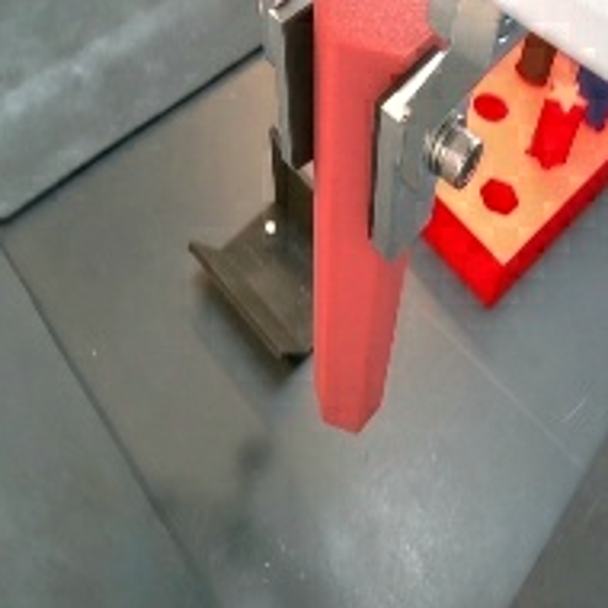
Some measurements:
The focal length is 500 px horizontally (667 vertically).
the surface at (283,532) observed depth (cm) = 36.6
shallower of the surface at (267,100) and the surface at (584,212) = surface at (584,212)
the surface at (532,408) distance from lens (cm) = 39.9
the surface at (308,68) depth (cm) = 13.5
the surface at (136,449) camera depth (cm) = 39.8
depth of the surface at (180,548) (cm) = 36.4
